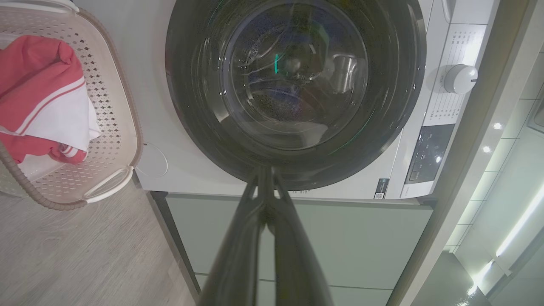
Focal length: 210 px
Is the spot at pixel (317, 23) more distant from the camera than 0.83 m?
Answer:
No
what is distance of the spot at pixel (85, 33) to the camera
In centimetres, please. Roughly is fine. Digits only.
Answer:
36
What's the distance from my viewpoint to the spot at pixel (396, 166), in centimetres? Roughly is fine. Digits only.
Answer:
52
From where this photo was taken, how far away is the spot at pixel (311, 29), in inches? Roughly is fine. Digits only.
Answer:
16
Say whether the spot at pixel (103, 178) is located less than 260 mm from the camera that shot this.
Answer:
No
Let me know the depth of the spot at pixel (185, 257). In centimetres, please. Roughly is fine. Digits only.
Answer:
85
